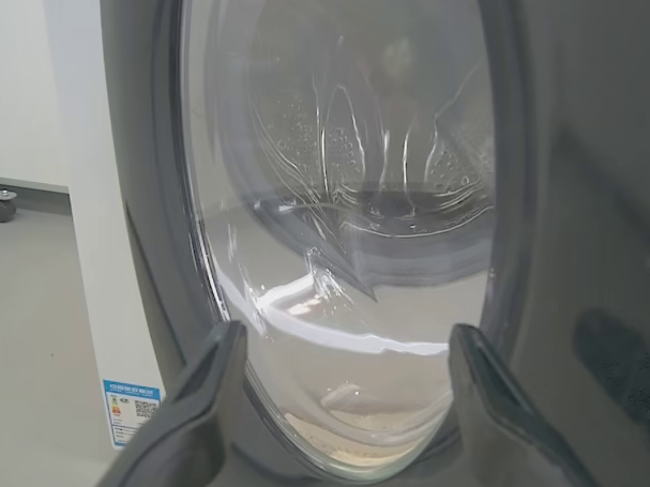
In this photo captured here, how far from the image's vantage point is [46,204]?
1.31 meters

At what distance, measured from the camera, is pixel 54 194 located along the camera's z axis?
4.265 feet

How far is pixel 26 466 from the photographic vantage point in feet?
2.05

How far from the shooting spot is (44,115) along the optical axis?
1.17m

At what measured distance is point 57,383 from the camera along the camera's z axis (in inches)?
30.02

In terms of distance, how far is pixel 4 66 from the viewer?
3.724 ft

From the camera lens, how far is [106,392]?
58.5cm

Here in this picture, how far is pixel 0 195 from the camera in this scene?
1250mm

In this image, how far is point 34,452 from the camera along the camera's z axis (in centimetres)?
64.5
